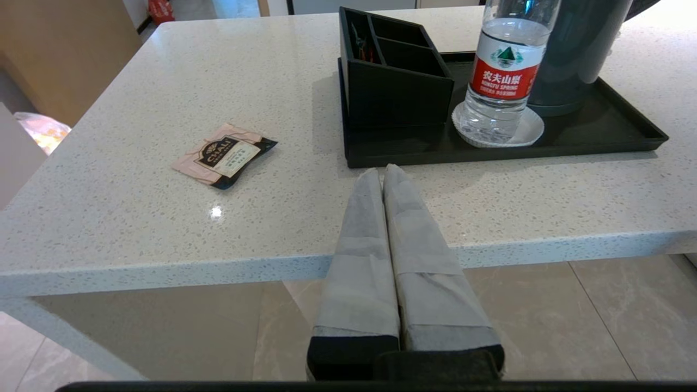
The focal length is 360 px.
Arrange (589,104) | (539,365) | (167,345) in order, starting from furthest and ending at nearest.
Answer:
(539,365) > (167,345) > (589,104)

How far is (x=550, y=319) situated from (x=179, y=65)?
1.234m

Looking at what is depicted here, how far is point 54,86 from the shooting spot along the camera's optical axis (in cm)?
172.5

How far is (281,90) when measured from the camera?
51.0 cm

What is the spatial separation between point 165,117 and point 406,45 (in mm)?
327

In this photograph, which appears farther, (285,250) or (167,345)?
(167,345)

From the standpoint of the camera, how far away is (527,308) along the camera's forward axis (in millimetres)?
1167

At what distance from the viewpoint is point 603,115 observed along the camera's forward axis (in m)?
0.443

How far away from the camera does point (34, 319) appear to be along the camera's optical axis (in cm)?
36.5

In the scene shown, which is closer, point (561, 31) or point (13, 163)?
point (561, 31)

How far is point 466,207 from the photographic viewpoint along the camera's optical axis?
0.348 metres

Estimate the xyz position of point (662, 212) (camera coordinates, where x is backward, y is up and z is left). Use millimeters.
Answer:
(-339, -10, -298)

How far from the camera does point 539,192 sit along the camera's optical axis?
1.183 ft

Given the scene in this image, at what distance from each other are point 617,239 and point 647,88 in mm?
316

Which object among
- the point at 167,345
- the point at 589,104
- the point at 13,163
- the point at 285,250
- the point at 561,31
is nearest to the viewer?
the point at 285,250

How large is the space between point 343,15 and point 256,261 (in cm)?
33.8

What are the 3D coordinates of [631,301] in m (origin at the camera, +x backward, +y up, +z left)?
(-1.167, -0.329, -0.926)

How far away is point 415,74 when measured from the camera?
382mm

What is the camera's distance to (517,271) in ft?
4.134

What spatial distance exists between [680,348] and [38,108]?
2.693 metres

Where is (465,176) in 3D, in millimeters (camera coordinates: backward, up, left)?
(-379, 28, -122)

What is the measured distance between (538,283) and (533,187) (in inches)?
40.00
